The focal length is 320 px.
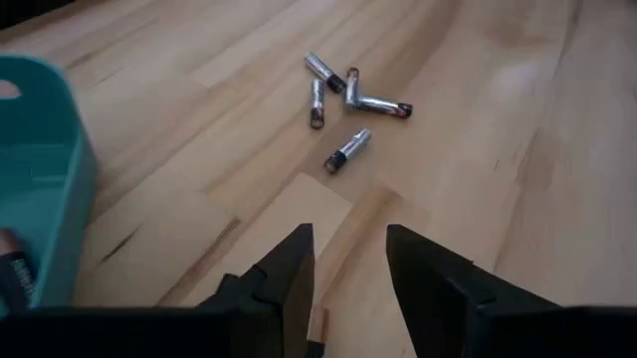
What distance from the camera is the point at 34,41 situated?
24.2 centimetres

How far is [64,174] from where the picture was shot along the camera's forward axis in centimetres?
18.5

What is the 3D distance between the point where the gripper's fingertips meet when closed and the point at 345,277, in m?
0.08

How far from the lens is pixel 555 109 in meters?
0.29

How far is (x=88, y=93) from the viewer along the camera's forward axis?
22.3 centimetres

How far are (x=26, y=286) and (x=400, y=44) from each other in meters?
0.32

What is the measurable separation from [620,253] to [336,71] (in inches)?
9.65

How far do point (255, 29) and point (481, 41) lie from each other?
0.23 meters

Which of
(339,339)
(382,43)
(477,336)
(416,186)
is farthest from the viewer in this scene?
(382,43)

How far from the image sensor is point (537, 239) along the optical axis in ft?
0.70

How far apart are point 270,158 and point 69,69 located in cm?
16.4

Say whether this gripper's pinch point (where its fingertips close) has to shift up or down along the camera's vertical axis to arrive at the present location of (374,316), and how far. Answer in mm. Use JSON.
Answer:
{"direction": "down", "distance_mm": 54}

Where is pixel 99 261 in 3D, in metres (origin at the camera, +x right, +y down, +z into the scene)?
(-0.116, 0.041, 0.167)

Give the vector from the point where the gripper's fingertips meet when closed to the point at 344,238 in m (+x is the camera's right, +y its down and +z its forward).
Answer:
(0.005, 0.015, 0.085)

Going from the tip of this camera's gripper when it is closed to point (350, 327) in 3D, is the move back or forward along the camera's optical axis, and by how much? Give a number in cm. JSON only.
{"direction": "forward", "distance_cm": 5.9}

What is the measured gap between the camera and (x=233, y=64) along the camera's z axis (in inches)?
10.28

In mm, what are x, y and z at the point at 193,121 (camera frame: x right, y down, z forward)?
(-89, -42, 224)

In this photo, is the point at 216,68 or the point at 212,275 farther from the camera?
the point at 216,68

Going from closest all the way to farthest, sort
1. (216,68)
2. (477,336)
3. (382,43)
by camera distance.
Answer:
1. (477,336)
2. (216,68)
3. (382,43)

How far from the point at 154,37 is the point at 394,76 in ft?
0.67

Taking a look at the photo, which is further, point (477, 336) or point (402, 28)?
point (402, 28)

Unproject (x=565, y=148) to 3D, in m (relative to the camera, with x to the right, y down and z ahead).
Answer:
(0.204, -0.028, 0.266)

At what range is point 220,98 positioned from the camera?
23.9cm

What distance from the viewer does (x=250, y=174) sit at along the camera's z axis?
20.9 centimetres

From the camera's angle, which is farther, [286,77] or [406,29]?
[406,29]

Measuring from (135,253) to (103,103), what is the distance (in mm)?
117

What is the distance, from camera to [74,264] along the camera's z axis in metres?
0.15
